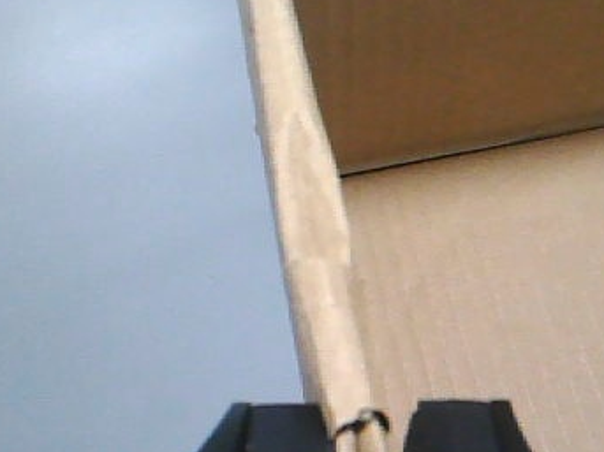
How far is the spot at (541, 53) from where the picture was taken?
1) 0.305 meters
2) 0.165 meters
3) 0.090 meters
1
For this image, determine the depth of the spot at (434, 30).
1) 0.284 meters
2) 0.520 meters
1
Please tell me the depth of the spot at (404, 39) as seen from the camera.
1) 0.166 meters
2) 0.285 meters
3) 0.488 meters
2
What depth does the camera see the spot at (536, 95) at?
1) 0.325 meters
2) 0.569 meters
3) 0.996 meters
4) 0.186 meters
1
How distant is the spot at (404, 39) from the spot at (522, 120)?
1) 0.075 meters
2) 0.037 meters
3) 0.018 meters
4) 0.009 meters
1
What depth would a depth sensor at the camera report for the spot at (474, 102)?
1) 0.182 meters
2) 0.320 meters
2
